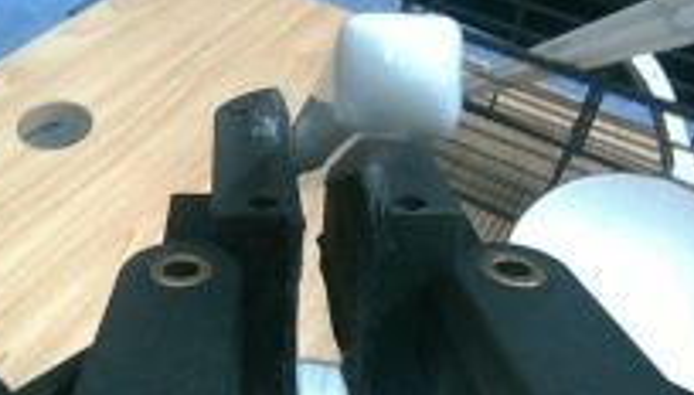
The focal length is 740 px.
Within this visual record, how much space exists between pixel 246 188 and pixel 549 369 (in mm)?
36

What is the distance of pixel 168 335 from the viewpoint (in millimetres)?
64

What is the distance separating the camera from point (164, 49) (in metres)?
0.543

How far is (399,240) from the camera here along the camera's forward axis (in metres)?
0.080

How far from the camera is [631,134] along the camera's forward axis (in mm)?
521

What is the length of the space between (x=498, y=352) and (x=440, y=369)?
1.7 cm

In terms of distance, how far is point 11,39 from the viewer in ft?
4.993

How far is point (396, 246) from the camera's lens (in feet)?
0.263

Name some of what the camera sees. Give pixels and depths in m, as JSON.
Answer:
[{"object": "chopsticks", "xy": [668, 15], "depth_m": 0.290}]

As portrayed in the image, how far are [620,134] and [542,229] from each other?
0.218 m

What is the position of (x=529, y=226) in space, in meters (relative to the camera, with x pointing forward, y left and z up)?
(0.332, -0.075, -0.011)

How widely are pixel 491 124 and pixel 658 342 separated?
0.224 meters

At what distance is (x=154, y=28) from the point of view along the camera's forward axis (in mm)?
560

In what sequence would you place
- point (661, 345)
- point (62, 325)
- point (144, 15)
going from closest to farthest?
point (661, 345) < point (62, 325) < point (144, 15)

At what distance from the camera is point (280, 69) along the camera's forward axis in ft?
1.781

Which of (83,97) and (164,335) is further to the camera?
(83,97)

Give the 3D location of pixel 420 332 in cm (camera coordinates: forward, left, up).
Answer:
(8.5, -0.8, -1.4)

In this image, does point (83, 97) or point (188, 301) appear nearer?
point (188, 301)
